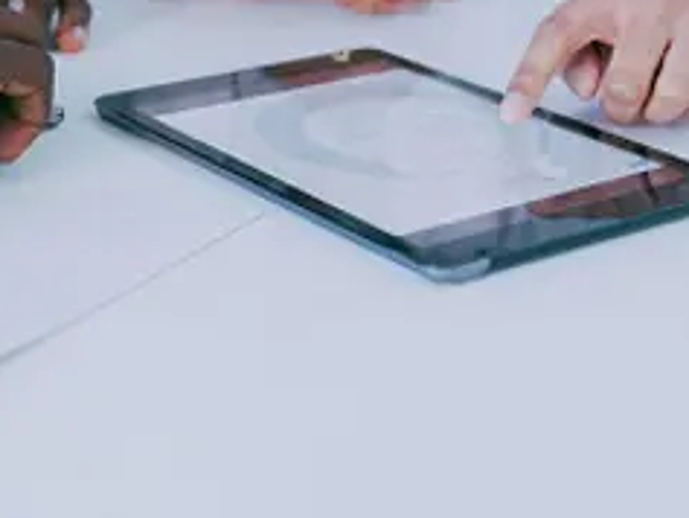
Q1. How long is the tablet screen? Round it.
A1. 21 centimeters

